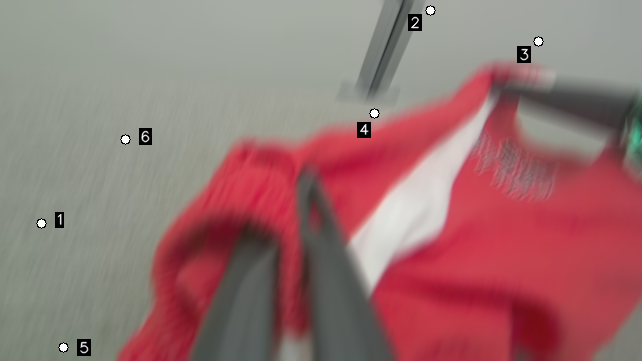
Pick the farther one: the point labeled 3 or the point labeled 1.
The point labeled 3

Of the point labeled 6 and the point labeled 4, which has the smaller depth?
The point labeled 6

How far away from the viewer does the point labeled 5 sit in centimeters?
Approx. 12.1 centimetres

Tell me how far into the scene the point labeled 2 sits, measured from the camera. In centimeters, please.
Approx. 56.9 centimetres

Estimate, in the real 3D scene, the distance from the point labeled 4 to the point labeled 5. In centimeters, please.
Approx. 26.1 centimetres

